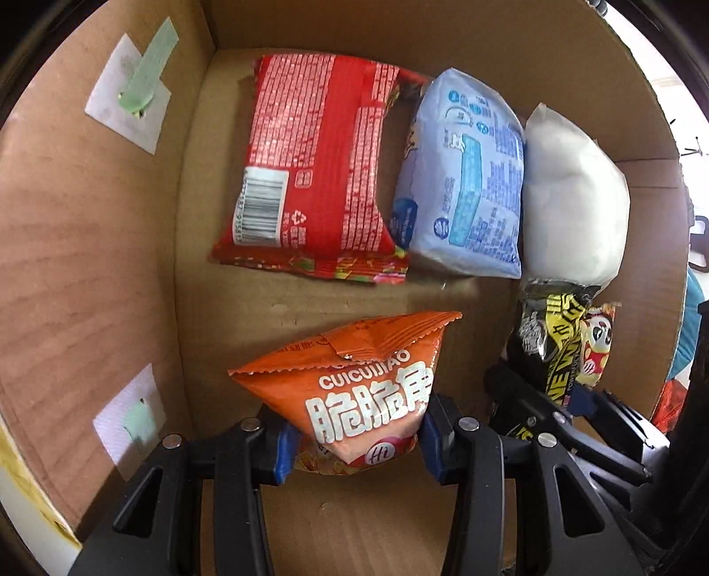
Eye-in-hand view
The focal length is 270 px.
**I want to know how far the point at (354,192) is from the camera. Measure in centimeters. Format: JSON**
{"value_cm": 9.2}

**Which of the two, the point at (218,157) or the point at (289,370), is further from the camera? Format: JSON**
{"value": "point at (218,157)"}

**Work out whether the point at (164,421) or the point at (485,289) is the more distant one. Format: JSON**
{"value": "point at (485,289)"}

**So which is further, the point at (541,161) or the point at (439,420)? Format: JSON**
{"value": "point at (541,161)"}

